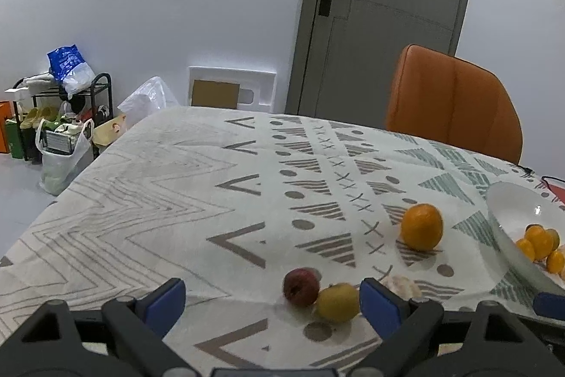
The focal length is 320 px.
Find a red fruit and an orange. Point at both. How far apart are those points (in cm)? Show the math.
Red fruit: at (302, 285), depth ≈ 19.4 cm
Orange: at (421, 223), depth ≈ 24.6 cm
Difference across the image ≈ 11.1 cm
Depth difference = 24.6 − 19.4 = 5.2 cm
Straight-line distance = √(difference across the image² + depth difference²) = √(11.1² + 5.2²) = 12.3 cm
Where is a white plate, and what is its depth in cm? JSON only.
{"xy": [514, 207], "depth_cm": 31.4}
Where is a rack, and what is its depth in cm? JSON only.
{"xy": [96, 87], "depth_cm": 146.3}
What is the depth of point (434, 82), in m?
0.678
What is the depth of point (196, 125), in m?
0.414
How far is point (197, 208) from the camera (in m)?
0.264
